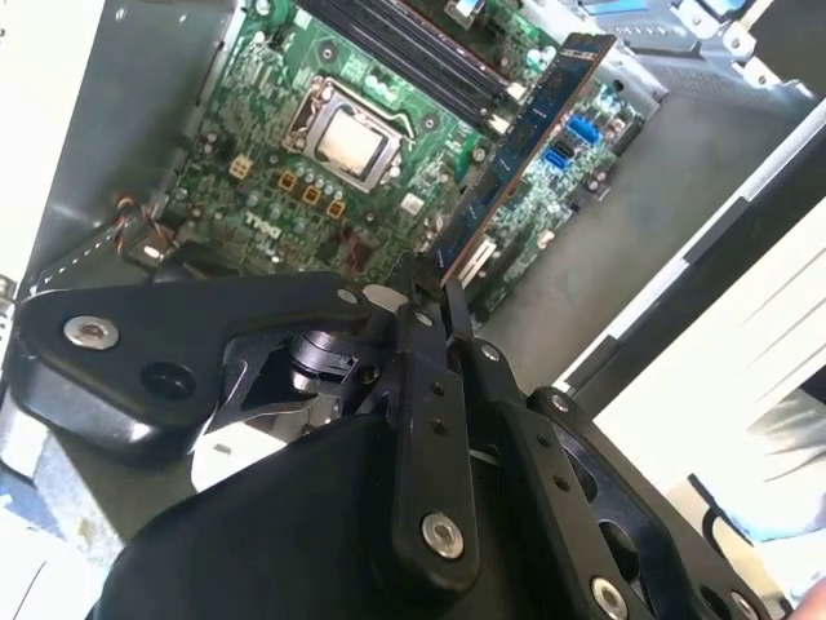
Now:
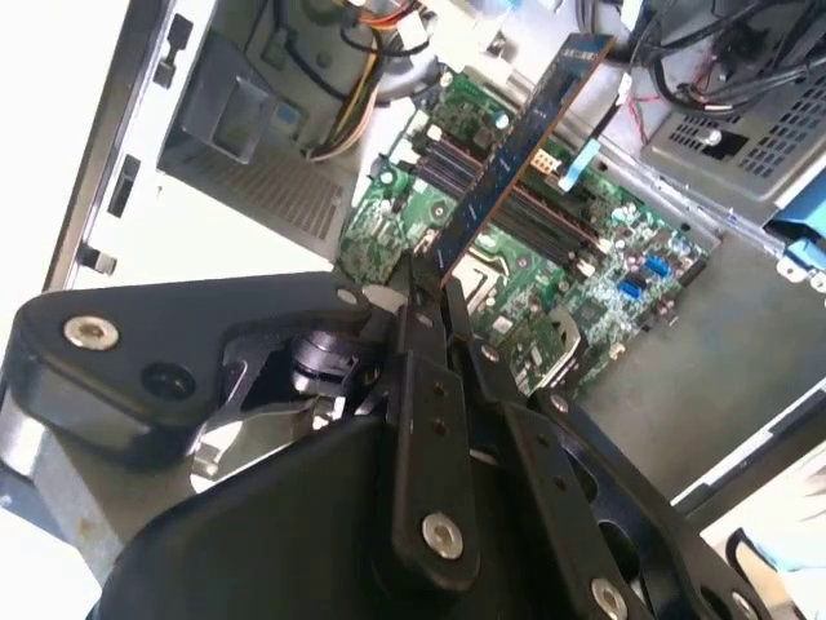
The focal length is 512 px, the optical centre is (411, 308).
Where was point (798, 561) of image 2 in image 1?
[771, 528]
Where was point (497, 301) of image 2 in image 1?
[403, 173]
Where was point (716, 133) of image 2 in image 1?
out of view
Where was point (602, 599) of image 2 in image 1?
on the gripper
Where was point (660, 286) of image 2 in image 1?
[590, 157]
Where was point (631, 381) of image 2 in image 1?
[558, 268]
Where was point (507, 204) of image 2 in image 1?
[408, 45]
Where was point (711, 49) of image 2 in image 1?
out of view
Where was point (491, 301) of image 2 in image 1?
[395, 172]
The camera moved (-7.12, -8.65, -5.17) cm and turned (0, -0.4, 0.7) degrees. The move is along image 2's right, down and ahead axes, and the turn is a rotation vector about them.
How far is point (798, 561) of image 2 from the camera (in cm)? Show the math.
In image 1: (771, 528)
Lens distortion: small
Without the rotation = (771, 528) rotated by (0, 0.4, -0.7) degrees = (779, 525)
Shift in y = 525 - 561 = -36 px
Pixels from centre = 525 - 308 = 217 px
Depth = (focal length * move down - pixels from centre * move ahead) / shift = (512 * (-8.65) - 217 * (-5.17)) / (-36) = (-4428.8 - (-1121.89)) / (-36) = -3306.91 / (-36) = 91.9 cm
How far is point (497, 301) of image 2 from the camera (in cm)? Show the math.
In image 1: (403, 173)
Lens distortion: small
Without the rotation = (403, 173) rotated by (0, 0.4, -0.7) degrees = (405, 173)
Shift in y = 173 - 301 = -128 px
Pixels from centre = 173 - 308 = -135 px
Depth = (focal length * move down - pixels from centre * move ahead) / shift = (512 * (-8.65) - (-135) * (-5.17)) / (-128) = (-4428.8 - 697.95) / (-128) = -5126.75 / (-128) = 40.1 cm
